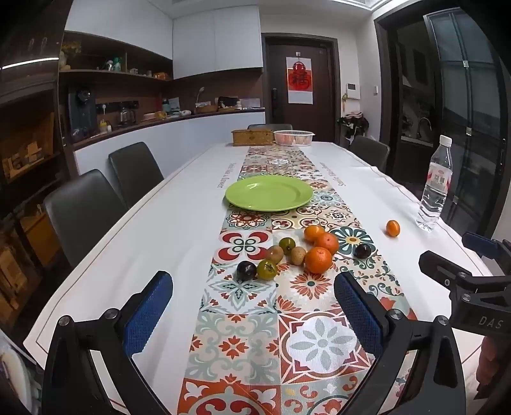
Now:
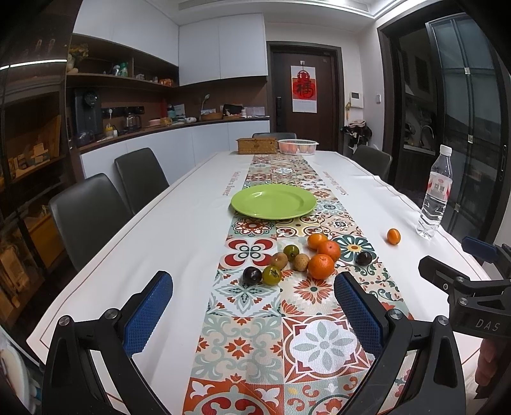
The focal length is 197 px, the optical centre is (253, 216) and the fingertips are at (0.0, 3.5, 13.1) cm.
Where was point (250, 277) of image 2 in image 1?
[244, 272]
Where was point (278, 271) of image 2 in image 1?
[273, 265]
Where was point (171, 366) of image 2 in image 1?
[171, 365]
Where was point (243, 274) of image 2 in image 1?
[237, 268]
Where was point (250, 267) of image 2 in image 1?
[245, 261]
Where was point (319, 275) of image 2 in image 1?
[317, 269]
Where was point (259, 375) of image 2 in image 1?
[255, 376]
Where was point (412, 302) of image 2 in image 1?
[413, 296]
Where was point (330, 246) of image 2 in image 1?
[327, 238]
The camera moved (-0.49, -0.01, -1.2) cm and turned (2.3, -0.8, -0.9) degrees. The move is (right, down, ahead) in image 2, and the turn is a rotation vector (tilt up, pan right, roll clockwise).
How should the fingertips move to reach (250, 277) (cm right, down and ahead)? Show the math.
In image 1: (244, 272)
Lens distortion: small
Without the rotation = (244, 272) rotated by (-2.3, 0.8, 0.9) degrees = (246, 280)
Shift in x = 246 − 250 = -4 px, too small to triangulate
Depth by eye ≈ 26.6 cm
Right of the camera ≈ -0.4 cm
Down from the camera ≈ 8.5 cm
Offset = (right, down, depth) − fingertips = (-0.4, 8.5, 26.6) − (0.0, 3.5, 13.1) = (-0.4, 5.0, 13.5) cm
Is that point where the fingertips would close? no
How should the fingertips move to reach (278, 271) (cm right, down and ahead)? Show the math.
In image 1: (273, 265)
Lens distortion: small
Without the rotation = (273, 265) rotated by (-2.3, 0.8, 0.9) degrees = (275, 274)
Shift in x = 275 − 278 = -3 px, too small to triangulate
Depth by eye ≈ 27.0 cm
Right of the camera ≈ 3.6 cm
Down from the camera ≈ 7.8 cm
Offset = (right, down, depth) − fingertips = (3.6, 7.8, 27.0) − (0.0, 3.5, 13.1) = (3.6, 4.3, 13.9) cm
Is that point where the fingertips would close? no
